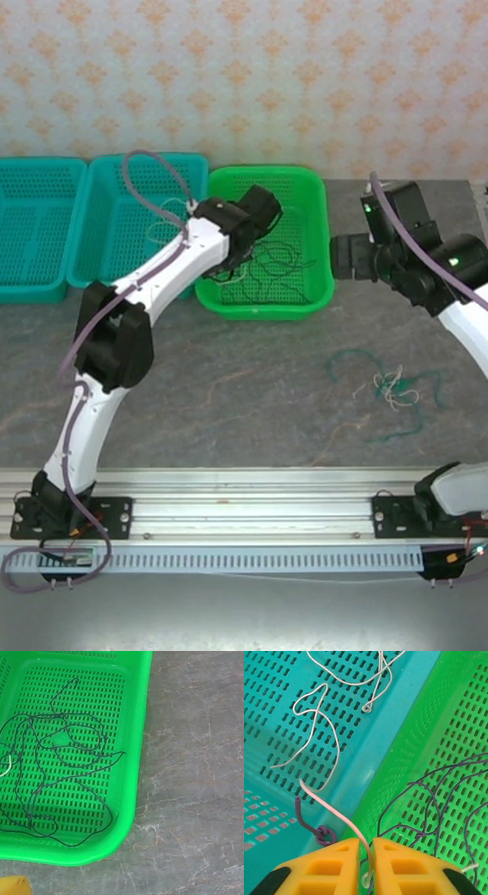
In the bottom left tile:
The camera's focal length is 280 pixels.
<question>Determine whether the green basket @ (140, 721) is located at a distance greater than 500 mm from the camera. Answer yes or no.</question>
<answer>No</answer>
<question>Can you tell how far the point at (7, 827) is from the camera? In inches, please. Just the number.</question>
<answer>15.9</answer>
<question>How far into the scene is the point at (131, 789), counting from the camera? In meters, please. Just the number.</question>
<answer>0.315</answer>
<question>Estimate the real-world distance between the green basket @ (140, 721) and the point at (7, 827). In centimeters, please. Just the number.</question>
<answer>23.4</answer>
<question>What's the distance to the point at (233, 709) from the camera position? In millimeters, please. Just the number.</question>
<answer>456</answer>
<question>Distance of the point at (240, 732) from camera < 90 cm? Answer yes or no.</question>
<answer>Yes</answer>
